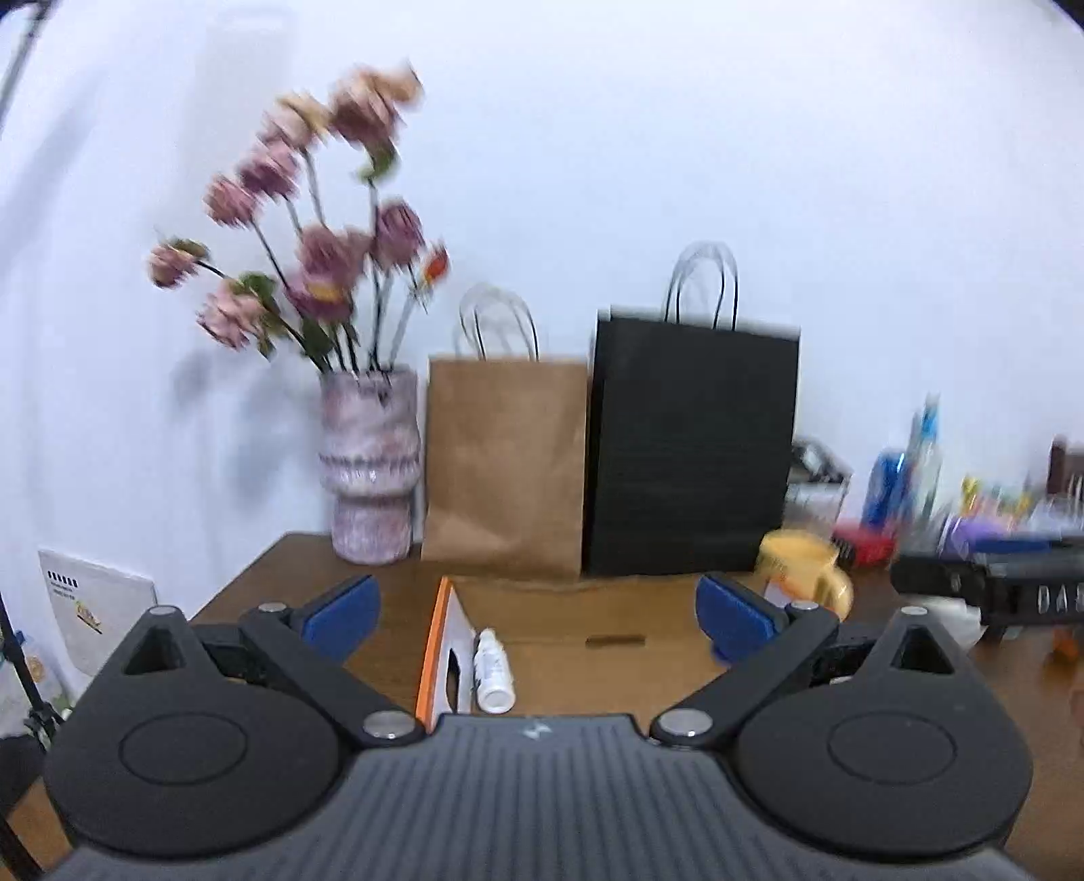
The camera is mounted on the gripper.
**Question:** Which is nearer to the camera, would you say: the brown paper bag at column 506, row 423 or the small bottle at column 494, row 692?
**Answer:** It looks like the small bottle is nearer.

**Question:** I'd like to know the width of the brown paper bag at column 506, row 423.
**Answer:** Maybe 20.8 centimetres.

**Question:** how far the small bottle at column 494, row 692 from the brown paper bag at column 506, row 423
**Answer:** That's roughly 35.6 centimetres.

